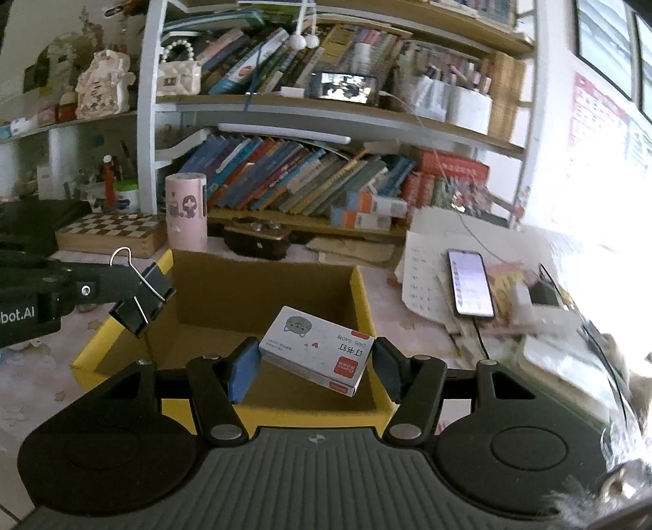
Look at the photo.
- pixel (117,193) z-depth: 27 in.
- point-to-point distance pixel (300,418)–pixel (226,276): 9 in.
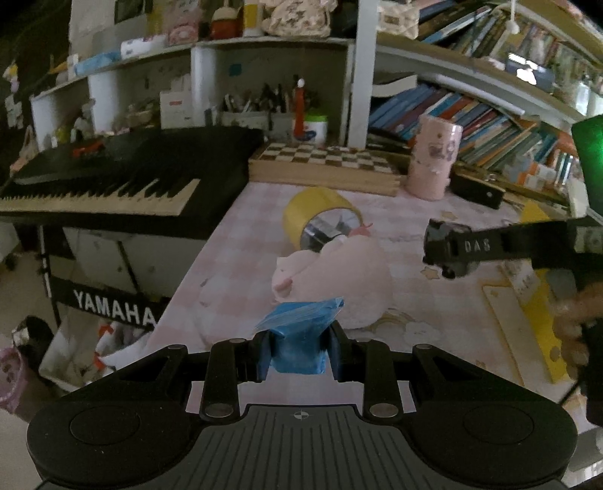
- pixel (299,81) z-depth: 21 in.
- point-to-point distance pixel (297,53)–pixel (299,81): 11 in.
